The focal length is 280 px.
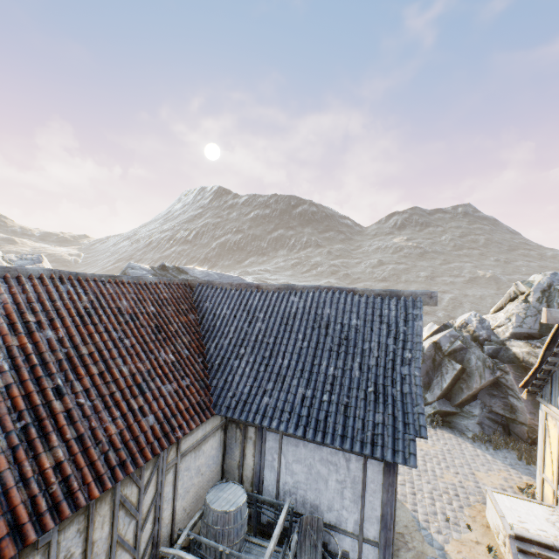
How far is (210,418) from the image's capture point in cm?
666

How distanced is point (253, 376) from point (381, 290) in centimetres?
406

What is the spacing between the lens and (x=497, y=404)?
1252cm

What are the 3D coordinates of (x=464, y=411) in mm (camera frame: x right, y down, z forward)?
(8592, 6155, 13000)

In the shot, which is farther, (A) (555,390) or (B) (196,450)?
(A) (555,390)

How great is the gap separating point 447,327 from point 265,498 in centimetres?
1336

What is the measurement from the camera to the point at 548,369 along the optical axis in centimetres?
799

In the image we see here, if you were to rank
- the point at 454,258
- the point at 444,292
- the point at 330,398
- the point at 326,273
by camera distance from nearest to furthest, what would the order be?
the point at 330,398, the point at 444,292, the point at 326,273, the point at 454,258

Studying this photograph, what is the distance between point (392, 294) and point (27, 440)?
7.61 meters

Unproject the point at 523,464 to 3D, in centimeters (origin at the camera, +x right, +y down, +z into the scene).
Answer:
(906, 685, 1037)

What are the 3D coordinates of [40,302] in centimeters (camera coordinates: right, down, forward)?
(-452, 44, 529)

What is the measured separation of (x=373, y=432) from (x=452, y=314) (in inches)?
1932

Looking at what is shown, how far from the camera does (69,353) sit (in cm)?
497

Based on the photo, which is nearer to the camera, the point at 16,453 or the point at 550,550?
the point at 16,453

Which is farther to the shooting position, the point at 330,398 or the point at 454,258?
the point at 454,258

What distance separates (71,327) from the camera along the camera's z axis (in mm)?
5316

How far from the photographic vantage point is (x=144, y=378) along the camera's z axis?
5762mm

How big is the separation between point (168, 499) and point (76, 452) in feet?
7.87

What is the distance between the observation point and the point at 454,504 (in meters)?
8.15

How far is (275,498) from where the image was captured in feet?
22.3

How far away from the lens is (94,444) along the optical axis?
4.31 meters

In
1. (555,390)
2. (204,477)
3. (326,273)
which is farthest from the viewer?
(326,273)

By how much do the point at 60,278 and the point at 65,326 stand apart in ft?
4.28
